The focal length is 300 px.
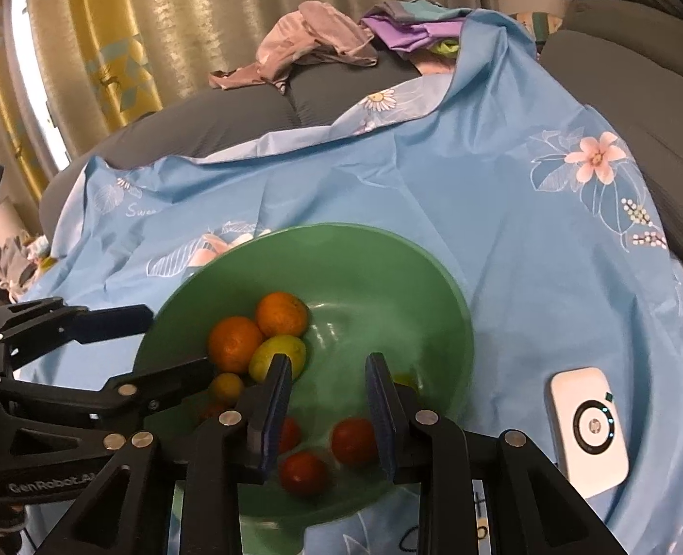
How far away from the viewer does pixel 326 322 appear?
24.1 cm

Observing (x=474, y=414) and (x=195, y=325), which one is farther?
(x=195, y=325)

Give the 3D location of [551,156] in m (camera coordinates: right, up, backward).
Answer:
(0.346, 0.200, -0.372)

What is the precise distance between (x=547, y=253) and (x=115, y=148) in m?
0.808

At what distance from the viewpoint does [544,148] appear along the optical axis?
0.384 m

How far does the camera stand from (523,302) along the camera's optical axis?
232 mm

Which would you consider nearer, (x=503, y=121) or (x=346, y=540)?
(x=346, y=540)

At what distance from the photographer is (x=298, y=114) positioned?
1.753 ft

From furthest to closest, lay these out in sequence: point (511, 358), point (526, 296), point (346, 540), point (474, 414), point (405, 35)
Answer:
1. point (405, 35)
2. point (526, 296)
3. point (511, 358)
4. point (474, 414)
5. point (346, 540)

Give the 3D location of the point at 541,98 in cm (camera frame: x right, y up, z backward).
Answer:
(37.5, 33.3, -38.8)

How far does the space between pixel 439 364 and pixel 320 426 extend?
3.50 inches

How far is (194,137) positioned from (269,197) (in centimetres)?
26.7

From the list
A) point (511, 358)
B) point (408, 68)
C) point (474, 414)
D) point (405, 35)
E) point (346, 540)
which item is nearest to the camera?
point (346, 540)

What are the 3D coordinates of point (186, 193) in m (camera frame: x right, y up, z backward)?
(-0.315, 0.175, -0.536)

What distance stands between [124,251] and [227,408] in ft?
1.220

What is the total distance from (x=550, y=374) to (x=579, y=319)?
0.074 meters

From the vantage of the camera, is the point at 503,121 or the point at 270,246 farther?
the point at 503,121

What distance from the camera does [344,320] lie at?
23.8 cm

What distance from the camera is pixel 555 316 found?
215 millimetres

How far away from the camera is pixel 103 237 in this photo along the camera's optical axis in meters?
0.461

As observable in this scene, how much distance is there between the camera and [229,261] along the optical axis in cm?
22.5

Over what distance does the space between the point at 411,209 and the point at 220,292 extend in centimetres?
24.7

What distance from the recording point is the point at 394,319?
0.714 ft
